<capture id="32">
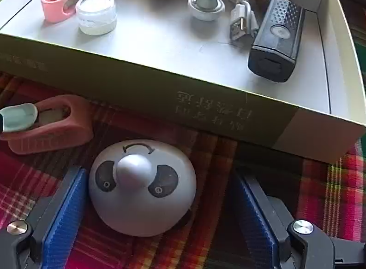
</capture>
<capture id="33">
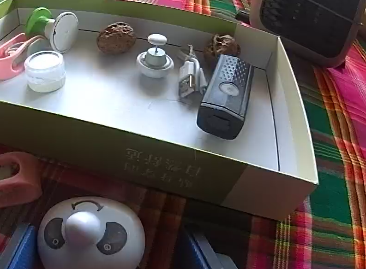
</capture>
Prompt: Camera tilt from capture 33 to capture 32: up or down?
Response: down

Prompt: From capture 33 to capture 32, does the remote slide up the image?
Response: yes

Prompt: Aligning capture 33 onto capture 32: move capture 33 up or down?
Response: up

